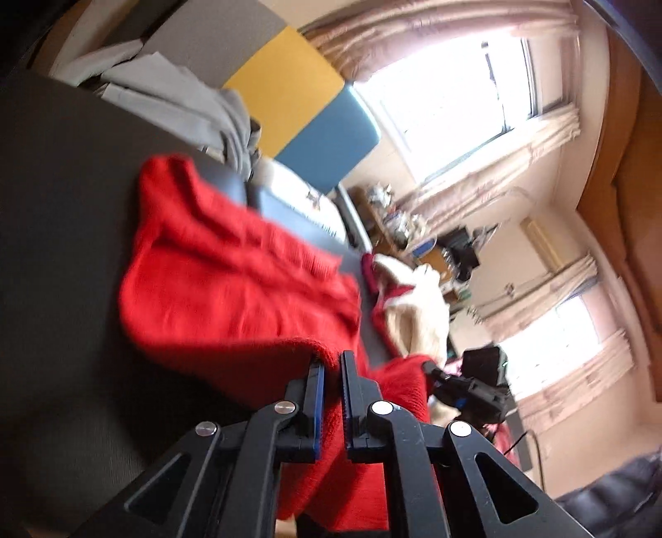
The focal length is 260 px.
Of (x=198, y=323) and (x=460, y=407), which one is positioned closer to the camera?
(x=198, y=323)

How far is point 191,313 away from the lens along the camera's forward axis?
239 mm

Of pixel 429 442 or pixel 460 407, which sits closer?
pixel 429 442

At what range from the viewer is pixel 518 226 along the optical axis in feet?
8.847

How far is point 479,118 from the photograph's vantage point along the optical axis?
134.6 centimetres

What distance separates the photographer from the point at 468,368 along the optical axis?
14.25 inches

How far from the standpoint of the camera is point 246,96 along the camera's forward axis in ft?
2.262

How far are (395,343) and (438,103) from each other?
1.555 meters

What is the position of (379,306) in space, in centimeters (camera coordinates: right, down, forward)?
(14.0, 4.5, 69.3)

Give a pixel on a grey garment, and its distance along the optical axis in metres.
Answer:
[178,95], 0.448 metres

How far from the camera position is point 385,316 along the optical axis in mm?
670

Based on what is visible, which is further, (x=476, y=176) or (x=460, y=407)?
(x=476, y=176)

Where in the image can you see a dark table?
[62, 207]

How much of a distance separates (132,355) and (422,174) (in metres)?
2.079

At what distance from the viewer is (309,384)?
0.308 feet

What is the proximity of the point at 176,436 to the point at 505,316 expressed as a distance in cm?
348.7

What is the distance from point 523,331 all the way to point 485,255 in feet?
3.728

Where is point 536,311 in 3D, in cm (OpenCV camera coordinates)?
(262.0, 26.3, 243.8)

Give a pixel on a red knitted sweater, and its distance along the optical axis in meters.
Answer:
(231, 285), 0.297 meters

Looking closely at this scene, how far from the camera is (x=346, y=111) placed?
91.8 centimetres
